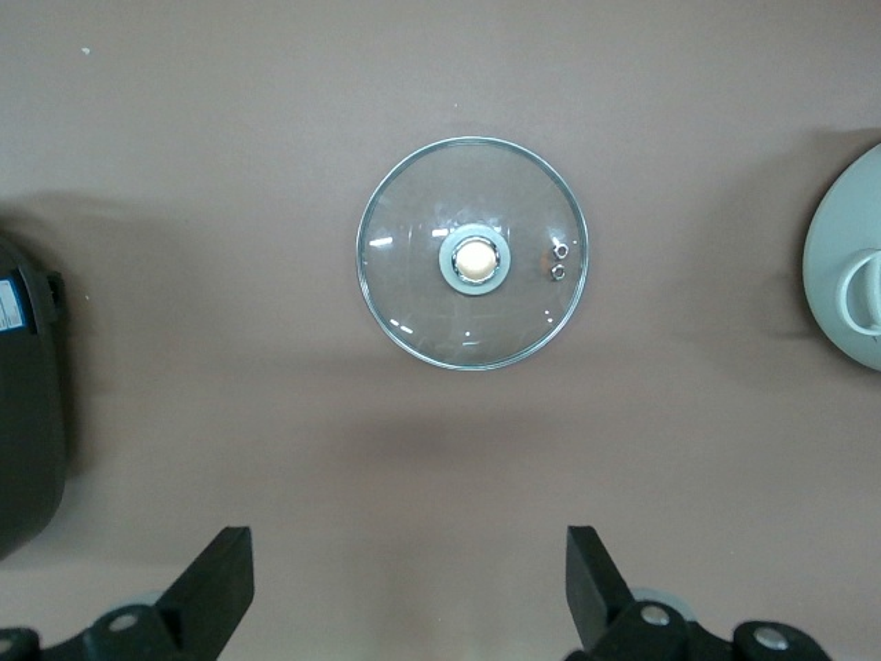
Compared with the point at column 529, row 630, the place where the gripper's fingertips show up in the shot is higher.
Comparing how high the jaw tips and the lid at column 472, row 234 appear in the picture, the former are lower.
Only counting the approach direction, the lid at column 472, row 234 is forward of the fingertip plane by 39 cm.
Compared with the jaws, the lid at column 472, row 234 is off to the right.
